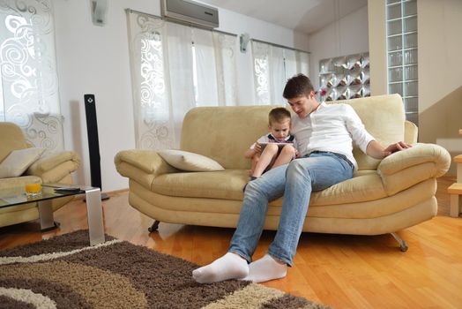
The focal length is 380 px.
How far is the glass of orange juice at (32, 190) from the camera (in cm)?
217.2
